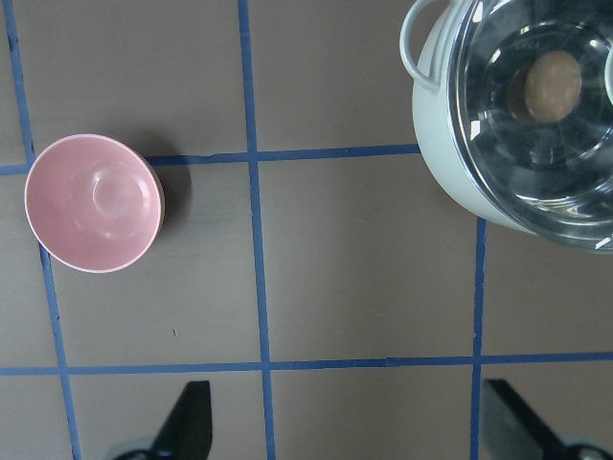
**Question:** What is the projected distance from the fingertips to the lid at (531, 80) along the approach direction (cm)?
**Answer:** About 25.9 cm.

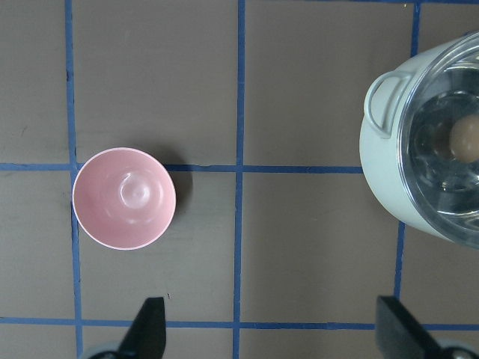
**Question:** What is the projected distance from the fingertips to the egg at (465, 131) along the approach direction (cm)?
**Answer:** About 27.8 cm.

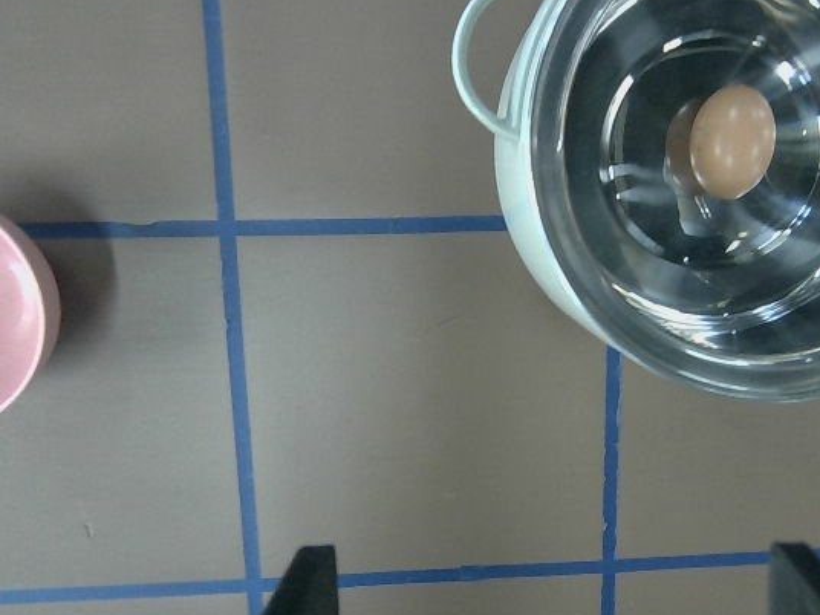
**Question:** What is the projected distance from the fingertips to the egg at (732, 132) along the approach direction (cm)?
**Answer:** About 22.2 cm.

